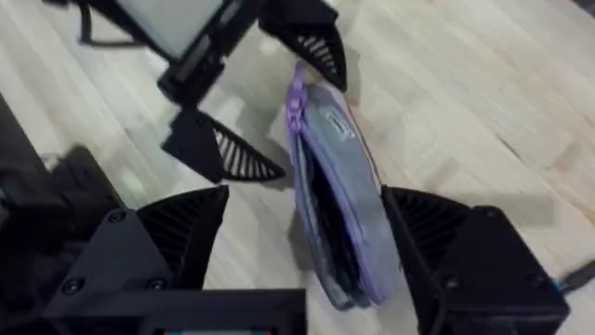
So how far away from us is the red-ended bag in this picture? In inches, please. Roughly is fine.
I can't answer that: there isn't a red-ended bag in the photo.
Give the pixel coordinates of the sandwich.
I don't see the sandwich anywhere in the frame.
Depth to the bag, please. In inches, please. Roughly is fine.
Maybe 10in.
